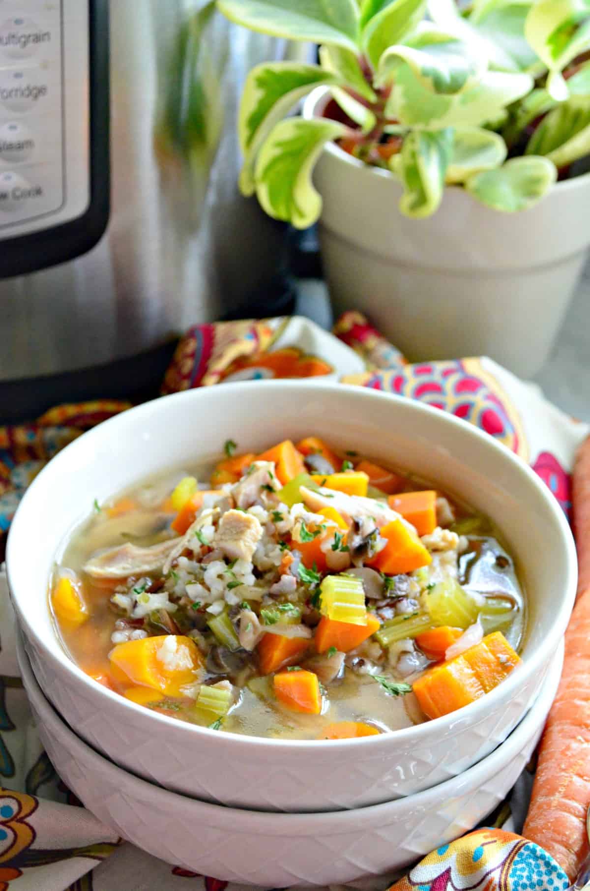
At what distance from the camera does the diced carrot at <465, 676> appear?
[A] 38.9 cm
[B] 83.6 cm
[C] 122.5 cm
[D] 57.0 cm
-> A
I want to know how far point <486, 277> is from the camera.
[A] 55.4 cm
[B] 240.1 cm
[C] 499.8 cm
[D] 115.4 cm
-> A
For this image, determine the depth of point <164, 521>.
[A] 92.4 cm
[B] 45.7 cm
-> B
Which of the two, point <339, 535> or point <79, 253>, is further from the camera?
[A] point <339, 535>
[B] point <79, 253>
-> B
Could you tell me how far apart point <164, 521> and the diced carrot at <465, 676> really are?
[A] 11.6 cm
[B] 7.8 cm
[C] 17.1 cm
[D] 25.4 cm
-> A
